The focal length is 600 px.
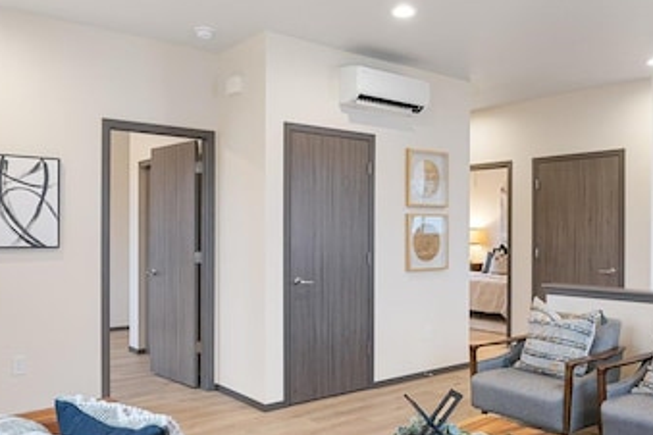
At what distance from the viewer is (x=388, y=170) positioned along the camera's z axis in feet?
16.7

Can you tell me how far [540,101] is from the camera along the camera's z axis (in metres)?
6.37

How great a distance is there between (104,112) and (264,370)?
2.17m

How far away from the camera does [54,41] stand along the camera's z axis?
4.30 meters

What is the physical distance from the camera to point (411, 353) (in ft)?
17.1

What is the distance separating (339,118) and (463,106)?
1461 mm

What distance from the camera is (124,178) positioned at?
8.38 meters

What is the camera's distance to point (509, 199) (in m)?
6.69

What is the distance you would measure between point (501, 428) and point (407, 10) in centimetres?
268

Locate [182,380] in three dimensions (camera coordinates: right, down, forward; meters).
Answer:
(-1.22, 1.40, 5.21)

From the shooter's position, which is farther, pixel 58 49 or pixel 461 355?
pixel 461 355

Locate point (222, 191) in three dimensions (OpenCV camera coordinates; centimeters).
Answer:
(-81, -20, 490)

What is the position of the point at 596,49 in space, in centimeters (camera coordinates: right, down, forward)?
(214, -132, 469)

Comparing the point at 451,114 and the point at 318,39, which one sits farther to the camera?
the point at 451,114

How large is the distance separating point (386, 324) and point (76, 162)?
2.67 meters

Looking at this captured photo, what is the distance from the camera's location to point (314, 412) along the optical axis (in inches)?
169

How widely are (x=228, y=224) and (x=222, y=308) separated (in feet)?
2.23

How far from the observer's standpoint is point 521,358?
3826 mm

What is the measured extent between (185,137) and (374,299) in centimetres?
199

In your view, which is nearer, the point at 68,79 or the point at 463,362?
the point at 68,79

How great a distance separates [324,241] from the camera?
4.69m
